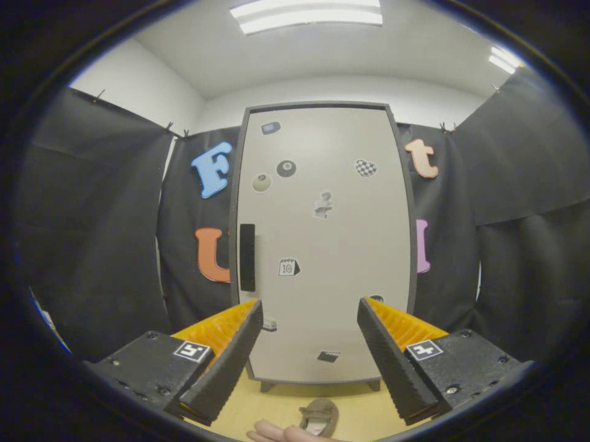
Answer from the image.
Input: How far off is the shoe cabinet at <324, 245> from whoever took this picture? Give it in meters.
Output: 0.384
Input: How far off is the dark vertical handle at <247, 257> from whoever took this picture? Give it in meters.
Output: 0.383
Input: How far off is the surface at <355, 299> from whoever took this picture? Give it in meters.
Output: 0.355
